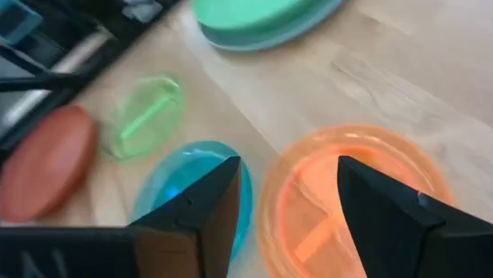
**Question:** In this image, is the light blue plate near (199, 156) less than 50 centimeters from the tips of the fingers?
(A) Yes (B) No
**Answer:** A

